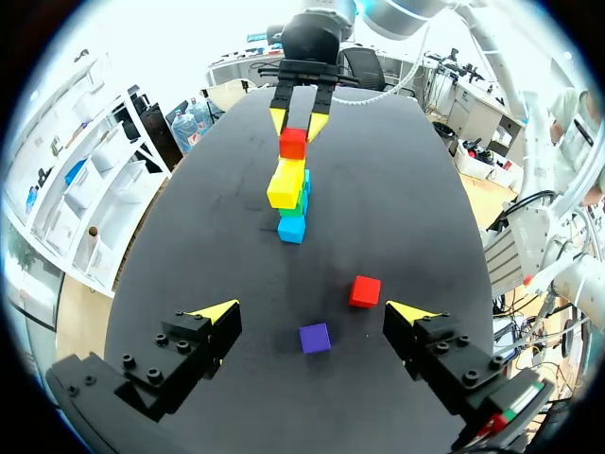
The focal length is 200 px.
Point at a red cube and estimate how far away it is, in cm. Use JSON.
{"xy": [366, 288], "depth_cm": 21.8}
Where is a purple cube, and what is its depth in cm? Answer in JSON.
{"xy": [314, 336], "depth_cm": 19.2}
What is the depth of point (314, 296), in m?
0.245
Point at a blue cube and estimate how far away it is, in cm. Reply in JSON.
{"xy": [290, 229], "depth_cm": 26.4}
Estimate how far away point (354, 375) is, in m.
0.189
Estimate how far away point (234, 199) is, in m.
0.336
